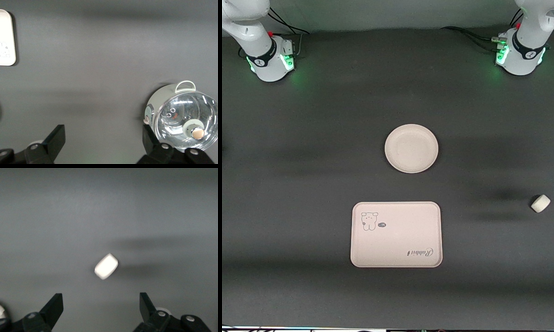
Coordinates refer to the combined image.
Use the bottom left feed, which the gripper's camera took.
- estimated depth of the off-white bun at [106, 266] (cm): 34.9
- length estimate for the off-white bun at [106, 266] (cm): 6.9
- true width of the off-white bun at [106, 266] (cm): 4.7
